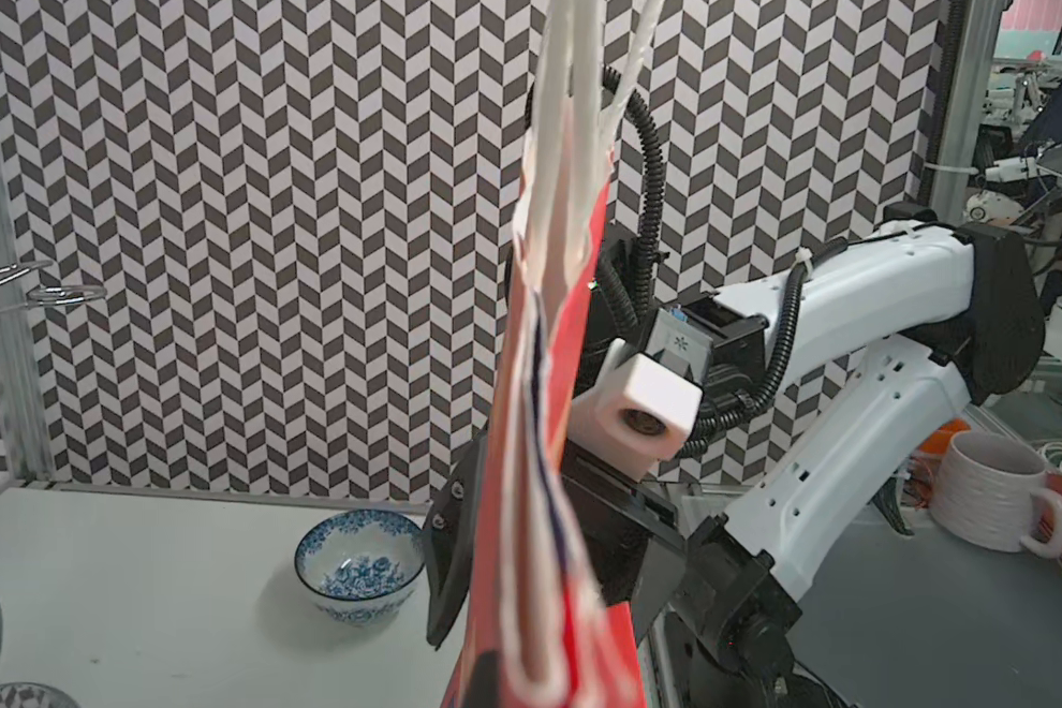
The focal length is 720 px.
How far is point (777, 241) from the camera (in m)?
0.770
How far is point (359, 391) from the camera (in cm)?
84.7
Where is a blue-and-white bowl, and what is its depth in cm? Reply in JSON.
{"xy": [356, 555], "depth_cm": 68.7}
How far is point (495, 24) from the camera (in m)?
0.725
